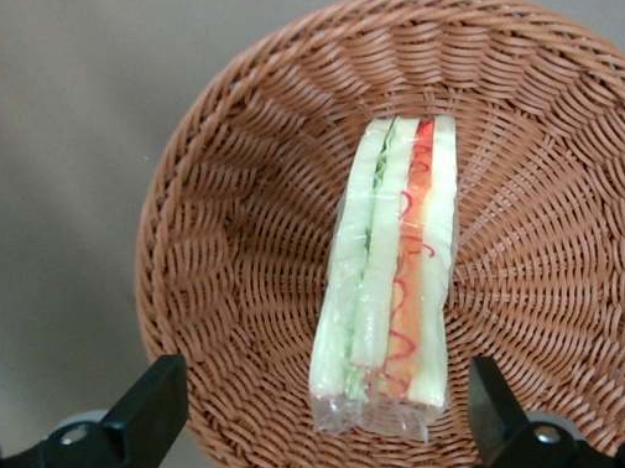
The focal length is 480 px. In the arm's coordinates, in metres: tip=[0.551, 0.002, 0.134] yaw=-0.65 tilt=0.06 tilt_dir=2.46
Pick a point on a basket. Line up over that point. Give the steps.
Basket: pixel (587, 228)
Spot straight below the gripper: (333, 355)
Gap right in the image: about 0.130 m
Gap up in the image: about 0.022 m
Image right, in the arm's axes = (cos(yaw), sin(yaw)) = (cos(-0.65), sin(-0.65)) = (0.796, -0.605)
Image up, in the arm's axes = (-sin(yaw), cos(yaw)) = (0.605, 0.796)
Move = gap right * image right + gap up * image up = 0.130 * (0.796, -0.605) + 0.022 * (0.605, 0.796) = (0.117, -0.061) m
Goal = tip + move = (0.551, 0.002) + (0.117, -0.061) = (0.668, -0.059) m
Distance to move = sqrt(0.117^2 + (-0.061)^2) = 0.132 m
Already lined up (within 0.02 m)? 0.132 >= 0.02, so no
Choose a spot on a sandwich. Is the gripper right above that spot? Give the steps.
Sandwich: pixel (389, 273)
Spot straight below the gripper: (333, 355)
Gap right in the image: about 0.019 m
Gap up in the image: about 0.022 m
Image right, in the arm's axes = (cos(yaw), sin(yaw)) = (cos(-0.65), sin(-0.65)) = (0.796, -0.605)
Image up, in the arm's axes = (-sin(yaw), cos(yaw)) = (0.605, 0.796)
Move = gap right * image right + gap up * image up = 0.019 * (0.796, -0.605) + 0.022 * (0.605, 0.796) = (0.028, 0.006) m
Goal = tip + move = (0.551, 0.002) + (0.028, 0.006) = (0.579, 0.008) m
Distance to move = sqrt(0.028^2 + 0.006^2) = 0.029 m
Lined up (within 0.02 m)? 0.029 >= 0.02, so no
